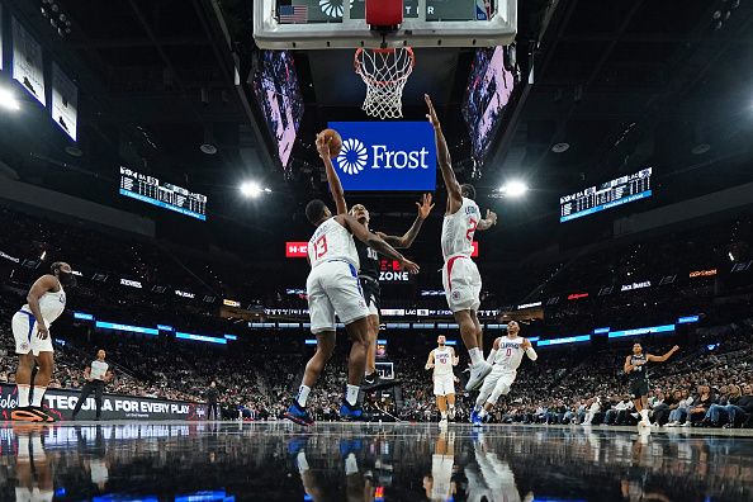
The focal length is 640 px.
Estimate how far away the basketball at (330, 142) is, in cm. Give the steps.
Endpoints: (324, 129), (338, 154)
Physical size ≈ 24.2 cm
Apparent size = √((338 − 324)² + (154 − 129)²) = 29 px
Depth = focal length × physical size ÷ apparent size = 640 × 24.2 ÷ 29 = 534.1 cm
